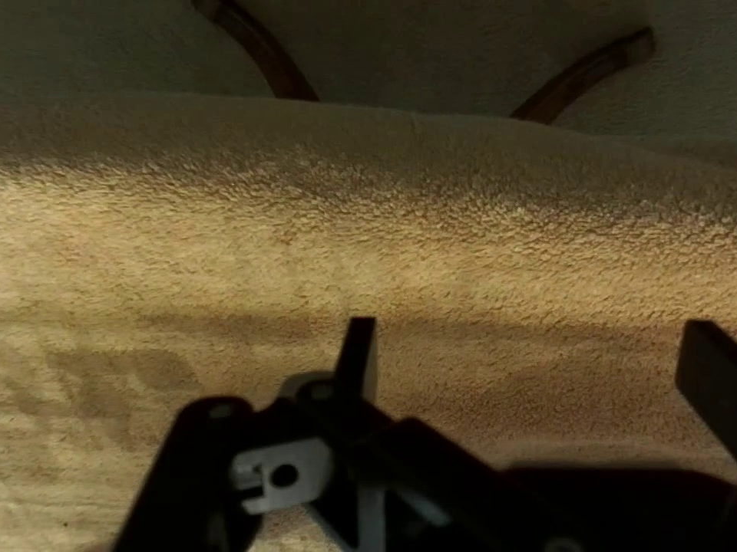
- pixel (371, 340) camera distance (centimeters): 14.3
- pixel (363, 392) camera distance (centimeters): 12.8
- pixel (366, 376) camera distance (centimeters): 13.4
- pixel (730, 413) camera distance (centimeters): 12.7
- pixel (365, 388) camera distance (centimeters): 13.1
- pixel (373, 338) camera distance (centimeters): 14.5
